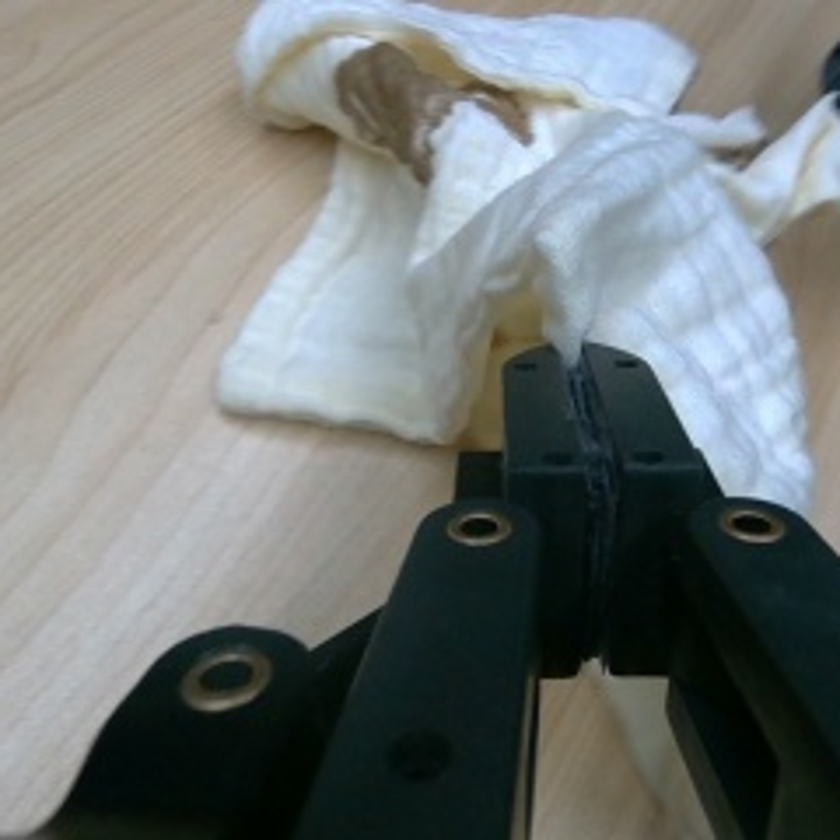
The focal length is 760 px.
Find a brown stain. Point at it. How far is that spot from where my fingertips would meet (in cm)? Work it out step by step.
Where the fingertips would meet: at (582, 433), depth ~ 11.2 cm
Brown stain: at (397, 99), depth ~ 20.2 cm
Ahead = object depth - fingertip depth = 20.2 - 11.2 = 9.0 cm
Right of the fingertips ~ -4.1 cm
Down from the fingertips ~ -8.7 cm
Straight-line distance = sqrt(ahead**2 + right**2 + down**2) = sqrt(9.0**2 + (-4.1)**2 + (-8.7)**2) = 13.2 cm
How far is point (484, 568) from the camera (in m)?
0.070
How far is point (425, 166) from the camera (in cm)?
19.1
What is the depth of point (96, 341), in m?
0.188
